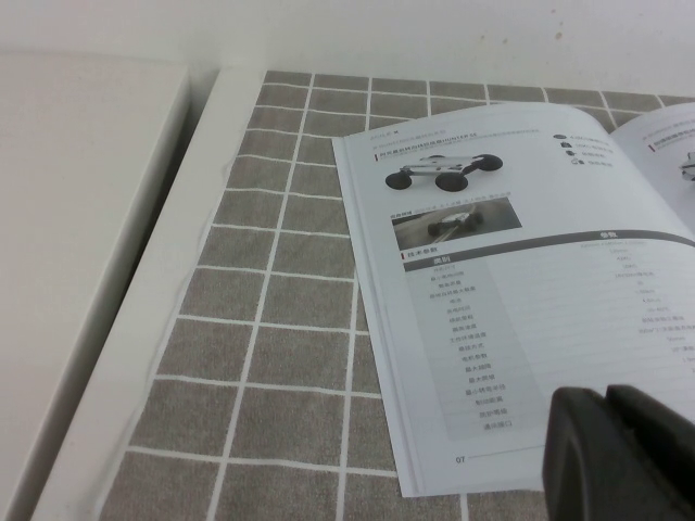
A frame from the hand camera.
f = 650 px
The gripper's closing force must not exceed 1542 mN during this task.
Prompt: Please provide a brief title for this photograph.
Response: Open Catalogue on a Grid Surface

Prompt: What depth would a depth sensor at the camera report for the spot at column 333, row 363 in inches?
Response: 12 inches

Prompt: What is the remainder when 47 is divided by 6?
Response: The remainder is 5

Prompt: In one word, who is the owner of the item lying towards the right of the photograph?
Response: Unknown

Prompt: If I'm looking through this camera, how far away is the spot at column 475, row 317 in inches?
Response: 13 inches

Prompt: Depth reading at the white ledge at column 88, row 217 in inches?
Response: 16 inches

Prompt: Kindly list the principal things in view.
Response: Open printed booklet, grey gridded surface, white edges, dark gripper

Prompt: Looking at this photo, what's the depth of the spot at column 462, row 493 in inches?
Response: 11 inches

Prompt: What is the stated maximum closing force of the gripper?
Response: The stated maximum closing force is 1542 mN.

